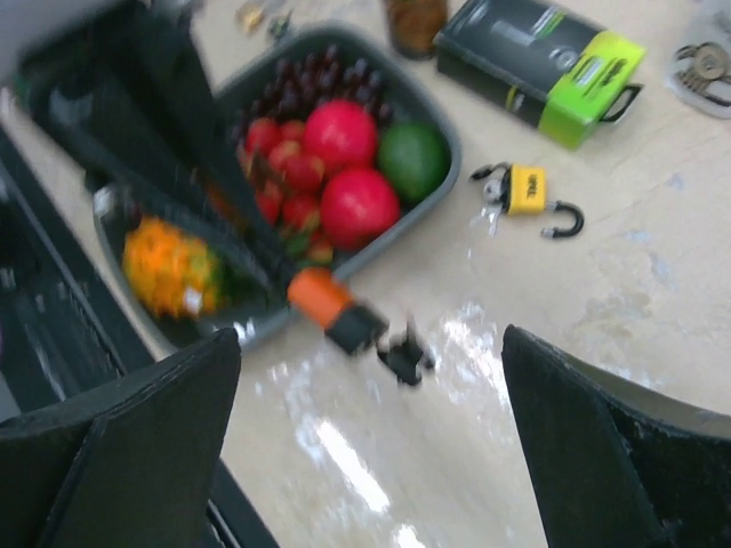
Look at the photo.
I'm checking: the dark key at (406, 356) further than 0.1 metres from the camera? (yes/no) yes
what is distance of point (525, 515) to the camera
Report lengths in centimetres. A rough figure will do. Roughly 39 centimetres from the viewpoint.
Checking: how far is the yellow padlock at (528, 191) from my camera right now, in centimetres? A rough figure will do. I'd estimate 43 centimetres.
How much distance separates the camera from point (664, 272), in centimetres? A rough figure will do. Looks like 42 centimetres.
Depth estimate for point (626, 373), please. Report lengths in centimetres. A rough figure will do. Looks like 41 centimetres.
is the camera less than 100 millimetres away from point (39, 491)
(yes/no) yes
